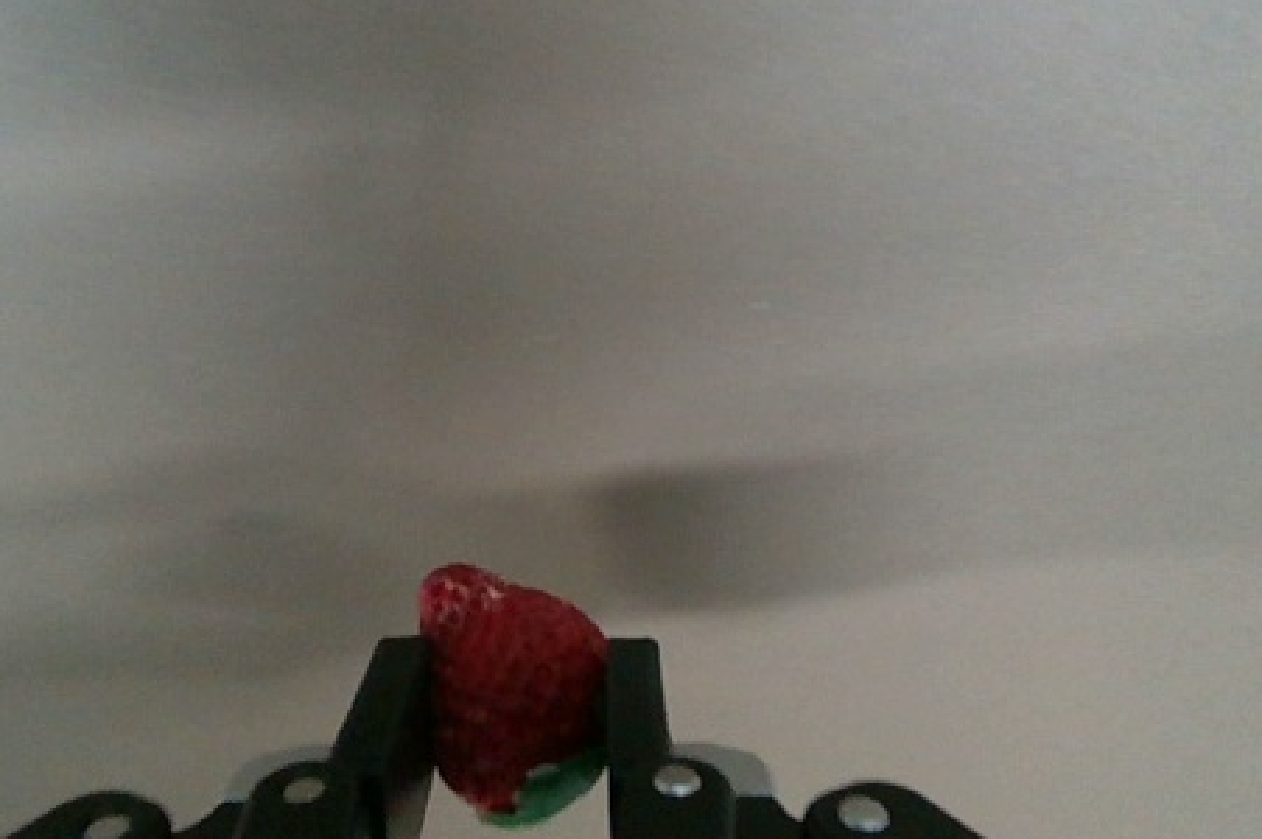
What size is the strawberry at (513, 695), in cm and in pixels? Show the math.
Actual size: about 3.2 cm
Opposite edges: (513, 585), (513, 823)
Size in the image = 823 - 585 = 238 px
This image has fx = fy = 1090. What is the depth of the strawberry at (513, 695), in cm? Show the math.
Distance from the camera = focal length * actual size / size in the image = 1090 * 3.2 / 238 = 14.7 cm
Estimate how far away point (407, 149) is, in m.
0.172
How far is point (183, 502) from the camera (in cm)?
19.6
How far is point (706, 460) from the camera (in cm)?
19.0
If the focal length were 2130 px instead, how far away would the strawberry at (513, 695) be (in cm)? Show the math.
Distance from the camera = focal length * actual size / size in the image = 2130 * 3.2 / 238 = 28.6 cm
